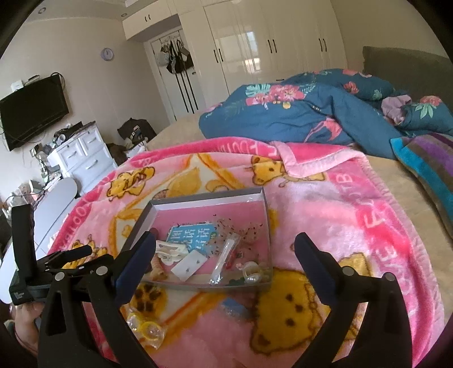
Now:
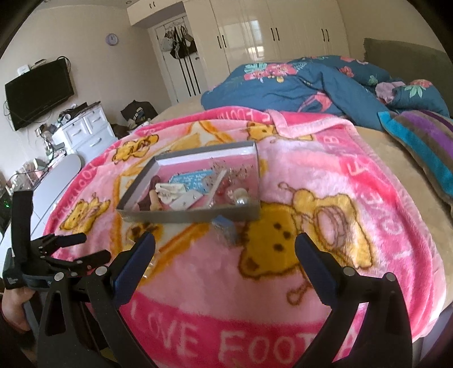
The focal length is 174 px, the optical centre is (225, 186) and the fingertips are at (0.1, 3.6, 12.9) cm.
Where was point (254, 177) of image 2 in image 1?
[264, 240]
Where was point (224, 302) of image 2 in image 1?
out of view
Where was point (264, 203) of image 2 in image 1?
[275, 269]
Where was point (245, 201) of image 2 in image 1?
[256, 278]
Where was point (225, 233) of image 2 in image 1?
[235, 316]
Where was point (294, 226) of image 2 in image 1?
[307, 298]
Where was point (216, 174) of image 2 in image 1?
[221, 239]
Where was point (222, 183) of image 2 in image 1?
[230, 256]
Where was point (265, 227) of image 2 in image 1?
[277, 299]
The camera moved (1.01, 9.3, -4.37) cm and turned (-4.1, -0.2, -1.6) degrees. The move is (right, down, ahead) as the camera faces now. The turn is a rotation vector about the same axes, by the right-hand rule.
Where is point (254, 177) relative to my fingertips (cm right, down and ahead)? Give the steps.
In image 1: (264, 240)
Lens distortion: small
Without the rotation = (264, 240) rotated by (4.1, 0.2, 1.6) degrees = (263, 228)
Disparity in y = 228 - 177 = 51 px
Pixels from centre = 228 - 186 = 42 px
Depth = (focal length × move down - pixels from centre × move ahead) / disparity = (174 × 9.3 - 42 × (-4.37)) / 51 = (1618.2 - (-183.54)) / 51 = 1801.74 / 51 = 35.3 cm
Right of the camera = (x - centre x) × depth / focal length = (254 - 225) × 35.3 / 174 = 5.9 cm
Down from the camera = (y - centre y) × depth / focal length = (177 - 186) × 35.3 / 174 = -1.8 cm
Offset = (right, down, depth) - fingertips = (5.9, -1.8, 35.3) - (0.1, 3.6, 12.9) = (5.8, -5.4, 22.4) cm
If I closed now, would that point be between the fingertips? no
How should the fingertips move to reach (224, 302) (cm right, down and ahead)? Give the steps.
In image 1: out of view, so can't triangulate
Estimated depth ≈ 18.3 cm
Right of the camera ≈ -0.1 cm
Down from the camera ≈ 14.6 cm
Offset = (right, down, depth) - fingertips = (-0.1, 14.6, 18.3) - (0.1, 3.6, 12.9) = (-0.2, 11.0, 5.4) cm
If I closed now, would that point be between the fingertips? no
